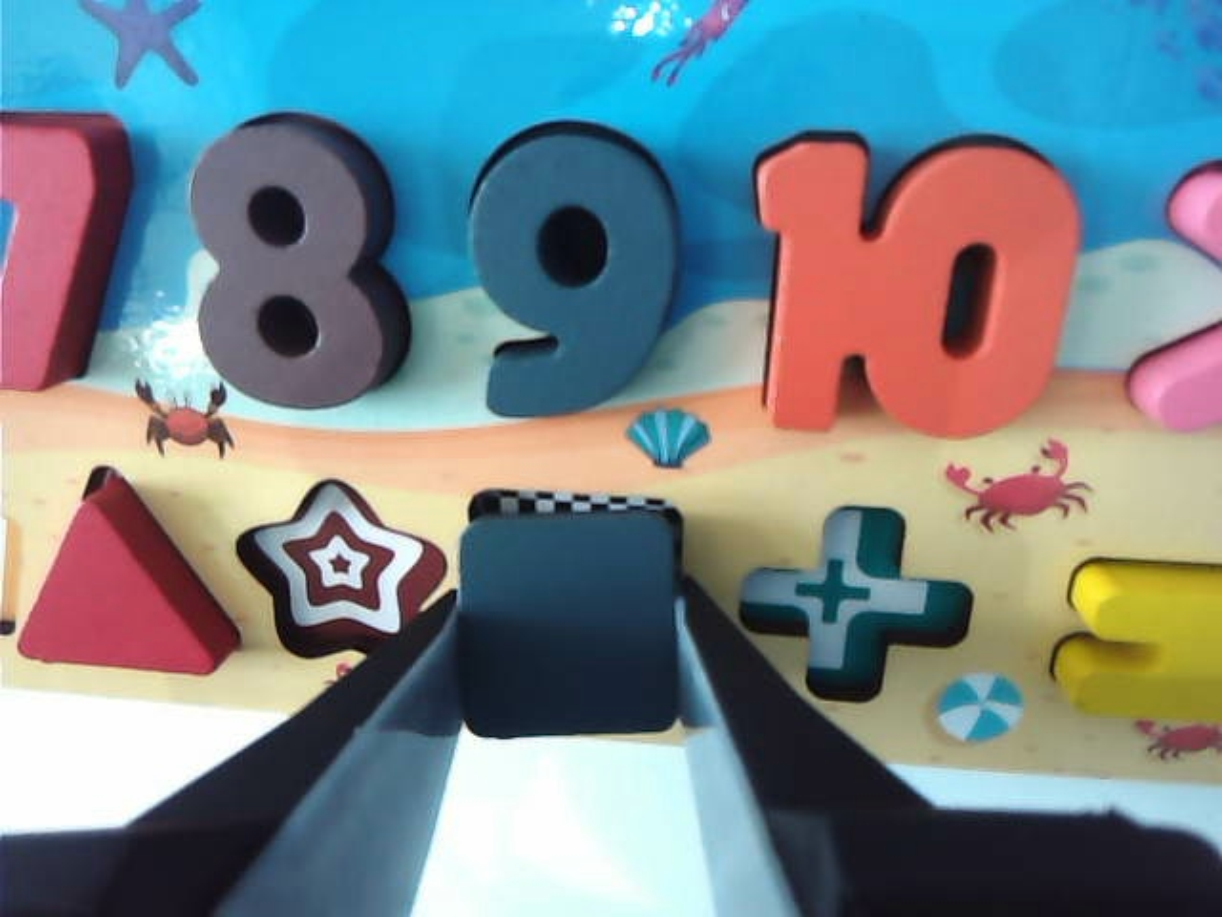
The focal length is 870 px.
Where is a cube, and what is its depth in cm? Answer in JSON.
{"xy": [569, 616], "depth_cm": 12.0}
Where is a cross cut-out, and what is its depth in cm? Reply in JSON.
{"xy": [841, 598], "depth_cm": 13.7}
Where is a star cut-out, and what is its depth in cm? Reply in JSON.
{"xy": [340, 566], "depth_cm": 14.3}
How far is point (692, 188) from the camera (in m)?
0.112
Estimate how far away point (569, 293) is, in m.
0.112
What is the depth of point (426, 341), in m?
0.123
